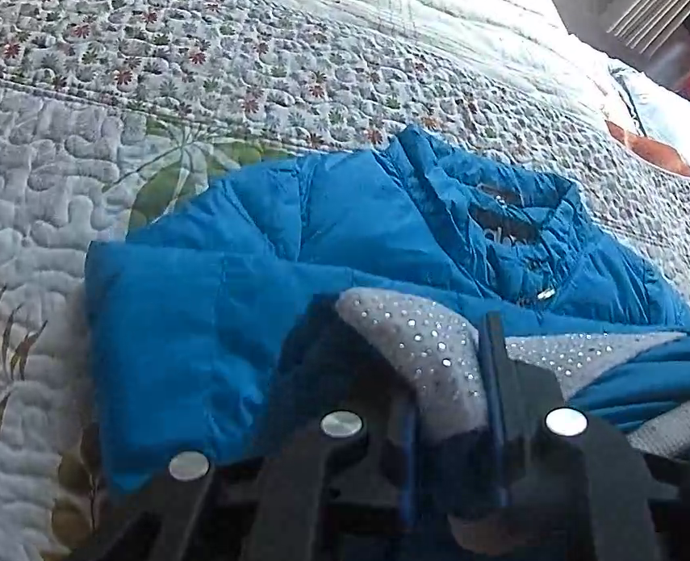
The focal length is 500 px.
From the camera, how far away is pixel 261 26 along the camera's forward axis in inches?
15.36

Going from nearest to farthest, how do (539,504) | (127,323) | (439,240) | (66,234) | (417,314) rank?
(539,504) < (417,314) < (127,323) < (66,234) < (439,240)

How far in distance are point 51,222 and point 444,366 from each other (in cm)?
26.5

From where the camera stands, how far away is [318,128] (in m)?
0.364

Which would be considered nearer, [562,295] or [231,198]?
[231,198]

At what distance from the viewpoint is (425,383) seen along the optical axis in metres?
0.091

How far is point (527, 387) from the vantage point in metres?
0.090

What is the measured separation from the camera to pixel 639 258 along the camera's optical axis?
416 mm

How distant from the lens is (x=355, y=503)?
0.072 meters

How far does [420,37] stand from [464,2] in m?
0.148

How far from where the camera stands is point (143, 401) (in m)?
0.200

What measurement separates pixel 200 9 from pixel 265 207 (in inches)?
8.55

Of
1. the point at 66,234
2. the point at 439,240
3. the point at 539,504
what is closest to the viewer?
the point at 539,504

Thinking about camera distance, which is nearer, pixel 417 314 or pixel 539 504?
pixel 539 504

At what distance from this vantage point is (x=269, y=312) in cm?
23.3

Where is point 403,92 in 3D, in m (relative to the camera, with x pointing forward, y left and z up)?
(0.414, -0.049, 0.165)

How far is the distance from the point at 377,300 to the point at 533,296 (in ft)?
0.885

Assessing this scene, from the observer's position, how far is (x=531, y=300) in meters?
0.343

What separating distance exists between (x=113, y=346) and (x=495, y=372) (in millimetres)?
176

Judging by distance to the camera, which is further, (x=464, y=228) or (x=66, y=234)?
(x=464, y=228)

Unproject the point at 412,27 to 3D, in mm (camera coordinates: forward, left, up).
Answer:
(473, -64, 267)

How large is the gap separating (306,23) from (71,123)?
23.4 centimetres

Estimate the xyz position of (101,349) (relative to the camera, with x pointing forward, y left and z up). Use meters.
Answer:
(0.206, 0.112, -0.034)
